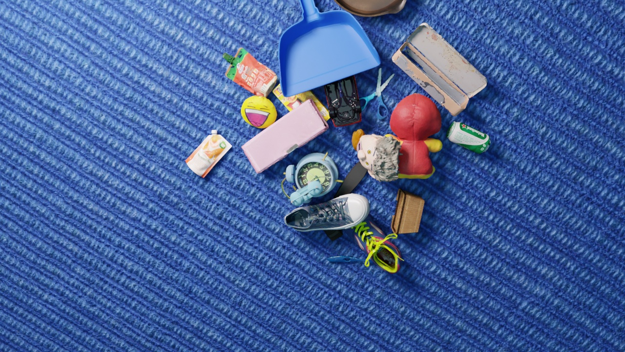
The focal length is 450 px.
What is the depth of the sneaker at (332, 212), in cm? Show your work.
Edge pixels: (286, 225), (368, 202)
True size parallel to the image plane ≈ 22.1 cm
Size in pixels = sqrt((368 - 286)^2 + (225 - 202)^2) = 85 px
Distance from the camera = focal length * true size / size in pixels = 450 * 22.1 / 85 = 117.0 cm
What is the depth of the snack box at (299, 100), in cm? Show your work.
Edge pixels: (274, 95), (326, 108)
True size parallel to the image plane ≈ 13.8 cm
Size in pixels = sqrt((326 - 274)^2 + (108 - 95)^2) = 54 px
Distance from the camera = focal length * true size / size in pixels = 450 * 13.8 / 54 = 115.0 cm
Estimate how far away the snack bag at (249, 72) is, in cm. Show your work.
Edge pixels: (223, 54), (271, 91)
True size parallel to the image plane ≈ 15.6 cm
Size in pixels = sqrt((271 - 223)^2 + (91 - 54)^2) = 61 px
Distance from the camera = focal length * true size / size in pixels = 450 * 15.6 / 61 = 115.1 cm
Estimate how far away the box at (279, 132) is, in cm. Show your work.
Edge pixels: (248, 160), (319, 113)
True size parallel to the image plane ≈ 22.2 cm
Size in pixels = sqrt((319 - 248)^2 + (160 - 113)^2) = 85 px
Distance from the camera = focal length * true size / size in pixels = 450 * 22.2 / 85 = 117.5 cm
